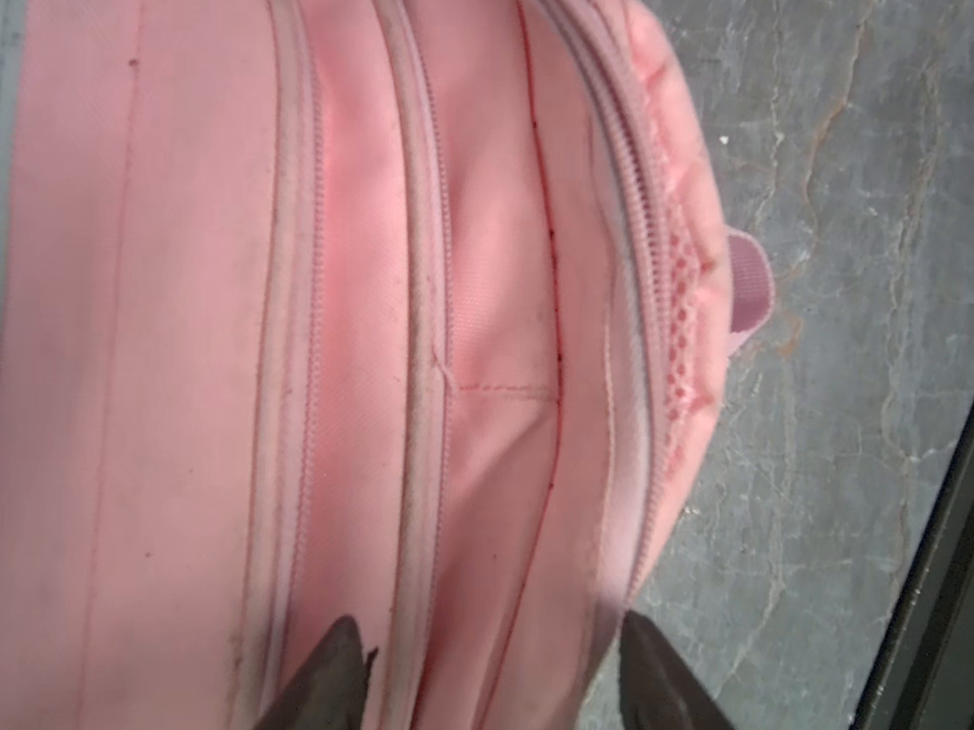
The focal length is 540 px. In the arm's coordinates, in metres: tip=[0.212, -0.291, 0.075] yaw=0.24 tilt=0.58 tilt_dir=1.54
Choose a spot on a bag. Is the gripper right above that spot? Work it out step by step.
Bag: at (231, 273)
Spot straight below the gripper: (474, 595)
Gap right in the picture ≈ -0.050 m
Gap up in the picture ≈ 0.064 m
Picture right, in the arm's axes = (cos(yaw), sin(yaw)) = (cos(0.24), sin(0.24)) = (0.971, 0.238)
Picture up, in the arm's axes = (-sin(yaw), cos(yaw)) = (-0.238, 0.971)
Move = gap right × picture right + gap up × picture up = -0.050 × (0.971, 0.238) + 0.064 × (-0.238, 0.971) = (-0.064, 0.050) m
Goal = tip + move = (0.212, -0.291) + (-0.064, 0.050) = (0.148, -0.241) m
Distance to move = √((-0.064)² + 0.050²) = 0.081 m
Lined up (within 0.02 m)? 0.081 ≥ 0.02, so no
